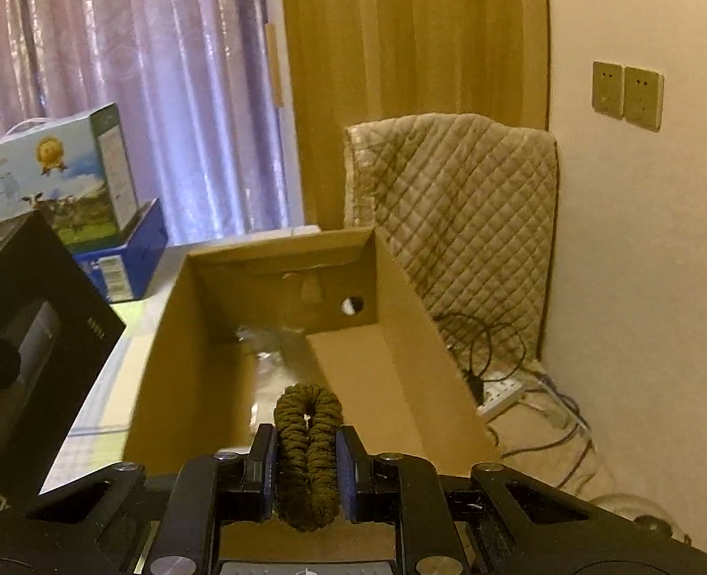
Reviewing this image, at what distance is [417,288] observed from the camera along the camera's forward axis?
85.1 cm

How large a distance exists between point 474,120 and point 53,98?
1.412 m

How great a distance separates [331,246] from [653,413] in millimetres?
587

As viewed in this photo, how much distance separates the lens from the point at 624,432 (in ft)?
2.251

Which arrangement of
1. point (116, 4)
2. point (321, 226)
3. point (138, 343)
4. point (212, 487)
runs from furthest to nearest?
point (116, 4)
point (321, 226)
point (138, 343)
point (212, 487)

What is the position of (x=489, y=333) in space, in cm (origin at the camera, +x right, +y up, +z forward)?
(28.5, -9.2, 92.0)

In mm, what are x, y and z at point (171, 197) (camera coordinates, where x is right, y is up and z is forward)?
(-663, 345, 1572)

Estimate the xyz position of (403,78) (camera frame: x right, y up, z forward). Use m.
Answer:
(0.094, 0.369, 0.746)

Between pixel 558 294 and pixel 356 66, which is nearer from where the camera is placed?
pixel 356 66

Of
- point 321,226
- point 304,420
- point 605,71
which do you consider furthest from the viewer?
point 321,226

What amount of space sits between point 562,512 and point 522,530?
14 millimetres

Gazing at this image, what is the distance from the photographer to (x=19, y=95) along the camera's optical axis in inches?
48.25

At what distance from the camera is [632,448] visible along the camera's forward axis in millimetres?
659

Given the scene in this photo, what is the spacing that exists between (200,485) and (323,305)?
1.493ft

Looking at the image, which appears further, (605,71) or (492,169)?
(492,169)

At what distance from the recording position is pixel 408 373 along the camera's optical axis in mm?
424

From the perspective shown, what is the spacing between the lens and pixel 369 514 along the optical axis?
9.2 centimetres

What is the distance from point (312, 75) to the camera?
2.353ft

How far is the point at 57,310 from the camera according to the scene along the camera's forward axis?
0.167m

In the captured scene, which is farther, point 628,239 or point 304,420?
point 628,239

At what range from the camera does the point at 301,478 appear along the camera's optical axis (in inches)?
4.59

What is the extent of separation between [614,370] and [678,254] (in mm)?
263

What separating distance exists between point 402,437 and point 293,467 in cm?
30.6
